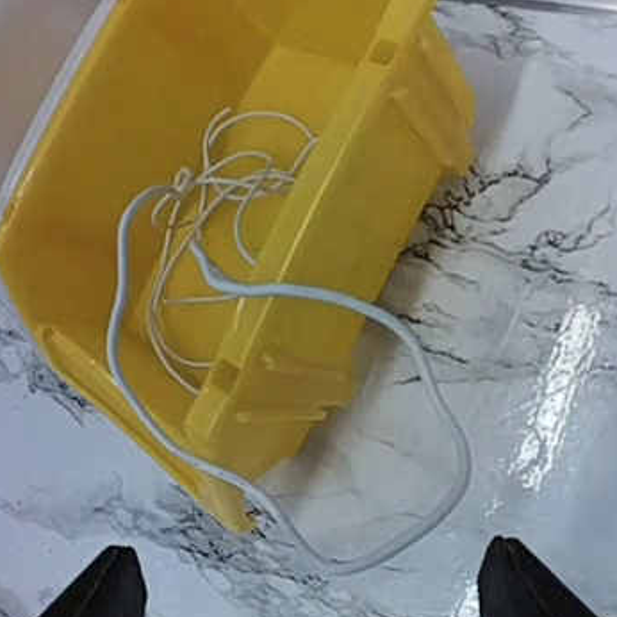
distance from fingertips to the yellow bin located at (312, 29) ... 19.1 cm
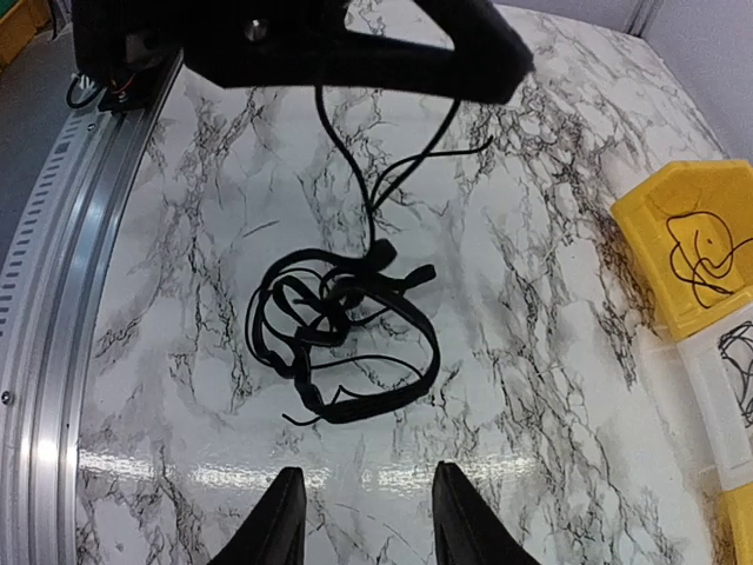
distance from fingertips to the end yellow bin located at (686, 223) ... 39.8 cm
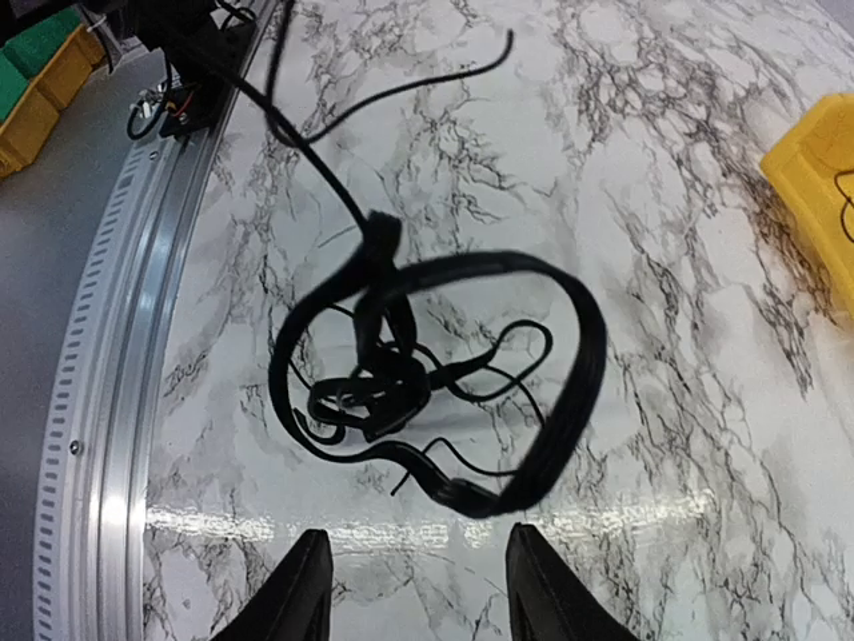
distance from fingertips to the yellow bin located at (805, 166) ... 28.3 cm
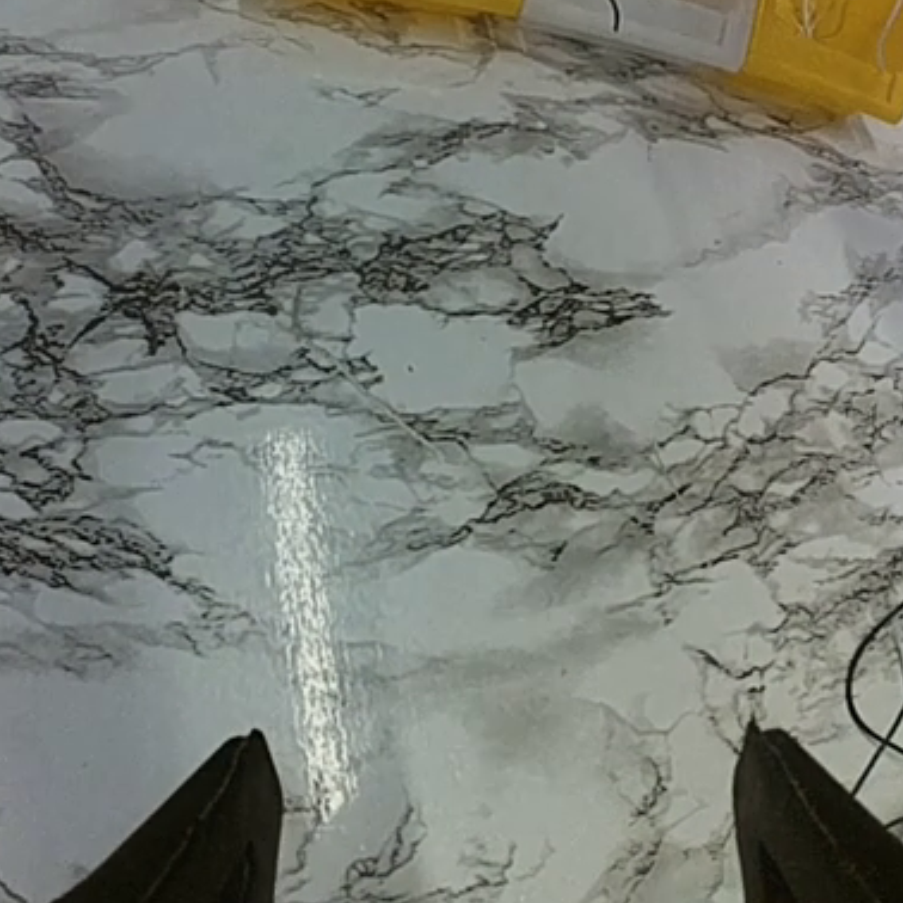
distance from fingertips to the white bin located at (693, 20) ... 36.4 cm
